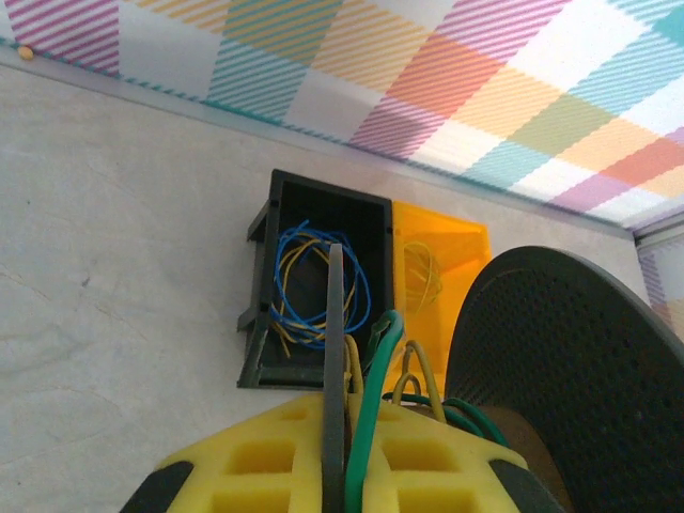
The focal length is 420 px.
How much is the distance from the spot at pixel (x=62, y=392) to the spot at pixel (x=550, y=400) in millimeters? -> 336 mm
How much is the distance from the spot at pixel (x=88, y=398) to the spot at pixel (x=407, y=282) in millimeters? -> 319 mm
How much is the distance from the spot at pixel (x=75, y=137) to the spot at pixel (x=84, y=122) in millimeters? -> 19 mm
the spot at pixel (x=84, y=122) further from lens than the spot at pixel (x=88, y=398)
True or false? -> true
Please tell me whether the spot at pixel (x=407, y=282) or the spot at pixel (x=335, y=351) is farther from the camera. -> the spot at pixel (x=407, y=282)
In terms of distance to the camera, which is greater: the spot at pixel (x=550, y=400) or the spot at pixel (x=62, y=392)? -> the spot at pixel (x=62, y=392)
